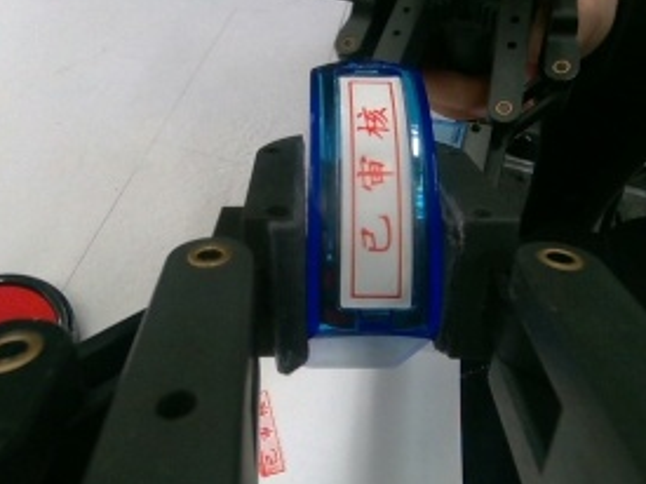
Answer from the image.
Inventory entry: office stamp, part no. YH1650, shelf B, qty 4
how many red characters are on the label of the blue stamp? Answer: Three characters
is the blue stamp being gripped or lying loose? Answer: It's gripped between two black jaws.
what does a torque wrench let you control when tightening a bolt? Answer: The tightening torque applied
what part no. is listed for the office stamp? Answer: The part number listed is YH1650.
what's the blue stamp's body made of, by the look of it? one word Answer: Plastic
At what distance from the camera does the blue stamp at <372, 219> appear? Answer: 9.3 centimeters
The blue stamp at <372, 219> from the surface at <311, 414>, distance? Answer: 16.0 centimeters
